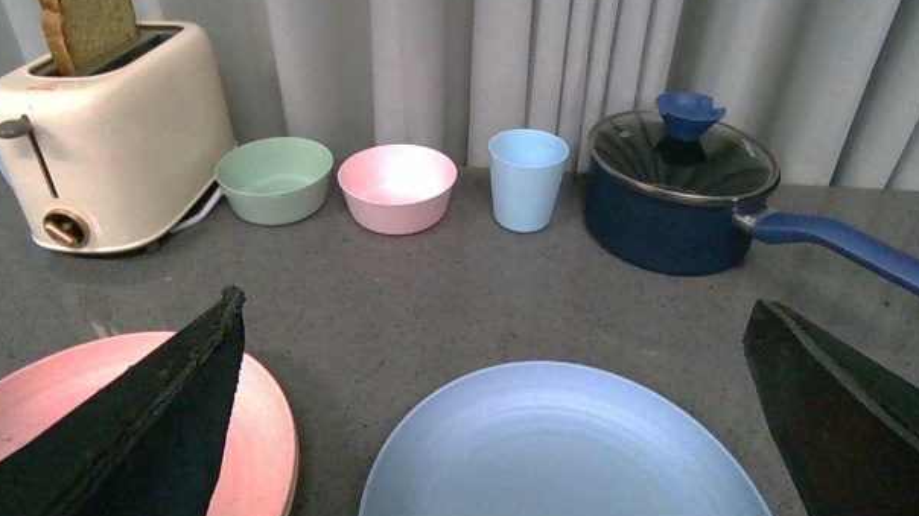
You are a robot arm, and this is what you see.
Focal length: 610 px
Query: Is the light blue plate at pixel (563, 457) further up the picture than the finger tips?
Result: no
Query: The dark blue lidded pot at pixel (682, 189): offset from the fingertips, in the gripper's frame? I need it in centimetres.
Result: 19.1 right / 18.7 down / 35.5 forward
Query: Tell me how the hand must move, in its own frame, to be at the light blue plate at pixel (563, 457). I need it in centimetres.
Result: 6.9 right / 26.8 down / 16.4 forward
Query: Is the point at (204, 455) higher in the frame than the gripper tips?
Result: no
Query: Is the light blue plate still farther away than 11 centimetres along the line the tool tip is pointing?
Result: yes
